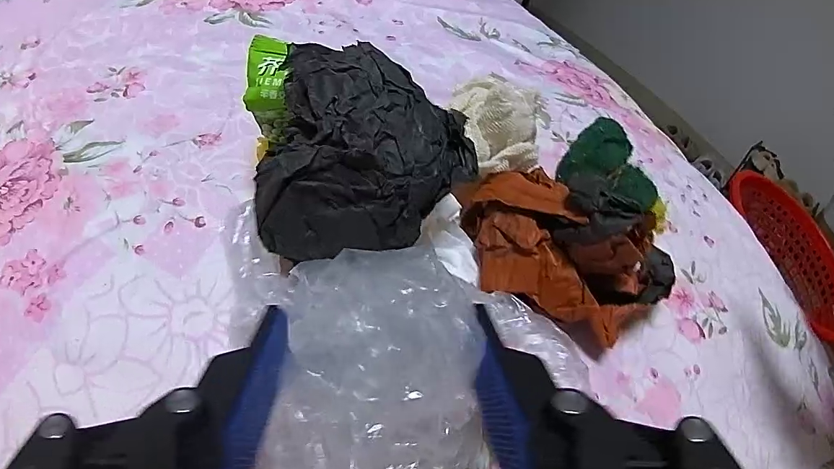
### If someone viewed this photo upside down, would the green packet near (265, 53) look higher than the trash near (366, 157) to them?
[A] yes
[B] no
B

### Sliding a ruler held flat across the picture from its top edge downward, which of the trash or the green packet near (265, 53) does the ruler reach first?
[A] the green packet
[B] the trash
A

